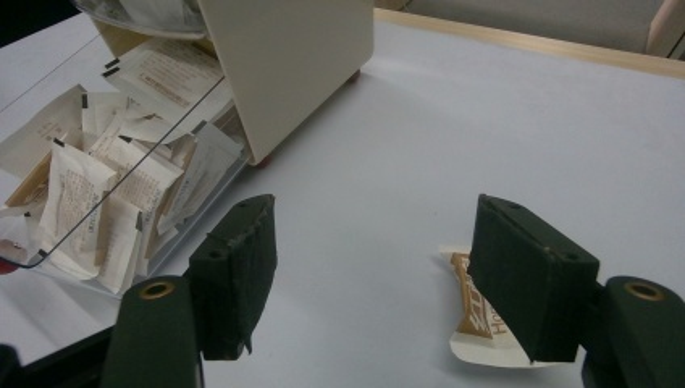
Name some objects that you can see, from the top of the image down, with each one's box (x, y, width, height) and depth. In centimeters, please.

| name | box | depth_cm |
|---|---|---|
| clear plastic bin | [0, 37, 250, 259] | 22.7 |
| white paper packet | [103, 39, 120, 85] | 19.8 |
| white paper packet | [0, 86, 84, 93] | 22.4 |
| white paper packet | [82, 92, 46, 58] | 22.5 |
| white paper packet | [120, 100, 64, 44] | 19.6 |
| white paper packet | [157, 123, 85, 110] | 19.8 |
| white paper packet | [40, 141, 76, 137] | 17.8 |
| white paper packet | [97, 196, 45, 98] | 18.3 |
| white paper packet | [441, 247, 116, 122] | 15.6 |

